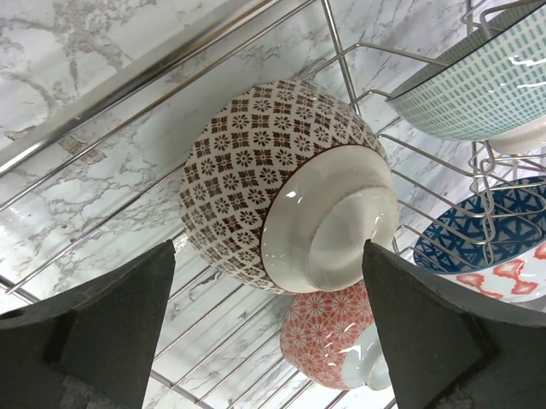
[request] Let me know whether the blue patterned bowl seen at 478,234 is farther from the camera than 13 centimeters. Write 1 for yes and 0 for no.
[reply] 1
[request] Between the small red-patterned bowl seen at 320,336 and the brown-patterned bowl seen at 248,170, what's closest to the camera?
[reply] brown-patterned bowl
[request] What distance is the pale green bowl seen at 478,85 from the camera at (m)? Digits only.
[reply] 0.12
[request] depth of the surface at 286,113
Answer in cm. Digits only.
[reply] 14
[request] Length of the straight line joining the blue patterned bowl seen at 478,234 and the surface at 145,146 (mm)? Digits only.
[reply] 260
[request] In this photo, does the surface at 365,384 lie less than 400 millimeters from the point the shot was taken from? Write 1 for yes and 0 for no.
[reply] 1
